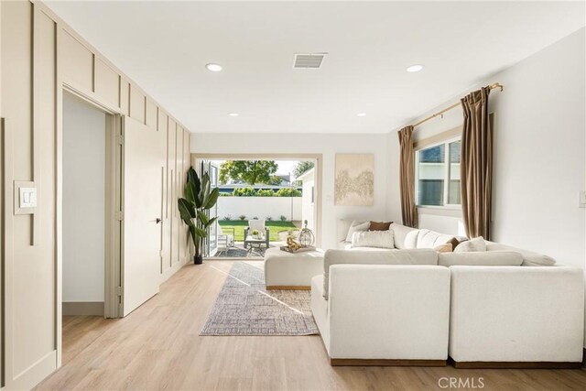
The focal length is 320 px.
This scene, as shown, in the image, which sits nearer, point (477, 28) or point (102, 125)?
point (477, 28)

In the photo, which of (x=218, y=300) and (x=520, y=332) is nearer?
(x=520, y=332)

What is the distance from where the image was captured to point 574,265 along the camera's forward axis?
2385 mm

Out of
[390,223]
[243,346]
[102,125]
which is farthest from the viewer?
[390,223]

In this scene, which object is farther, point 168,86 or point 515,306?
point 168,86

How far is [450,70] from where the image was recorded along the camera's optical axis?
3.08 metres

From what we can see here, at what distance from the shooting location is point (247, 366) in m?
2.28

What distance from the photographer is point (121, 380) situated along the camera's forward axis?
83.1 inches

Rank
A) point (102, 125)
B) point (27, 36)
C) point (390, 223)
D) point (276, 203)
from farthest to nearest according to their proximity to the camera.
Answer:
point (276, 203)
point (390, 223)
point (102, 125)
point (27, 36)

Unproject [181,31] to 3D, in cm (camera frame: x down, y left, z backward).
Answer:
(-120, 82, -235)

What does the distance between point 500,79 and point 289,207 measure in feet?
36.2

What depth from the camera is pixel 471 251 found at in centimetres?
271

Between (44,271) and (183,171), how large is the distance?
3554mm

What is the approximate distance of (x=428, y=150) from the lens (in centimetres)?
487

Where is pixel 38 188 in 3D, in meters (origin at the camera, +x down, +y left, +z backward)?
(-0.05, 1.63, -2.05)

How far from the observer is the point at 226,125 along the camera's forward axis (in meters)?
5.43

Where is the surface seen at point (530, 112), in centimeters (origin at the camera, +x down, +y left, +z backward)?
(-72, -207, -278)

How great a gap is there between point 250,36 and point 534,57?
2.39 meters

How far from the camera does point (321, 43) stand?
2.52m

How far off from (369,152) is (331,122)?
4.29ft

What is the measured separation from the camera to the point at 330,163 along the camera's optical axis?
240 inches

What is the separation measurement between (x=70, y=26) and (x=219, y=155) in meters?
3.76

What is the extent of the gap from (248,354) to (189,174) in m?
3.94
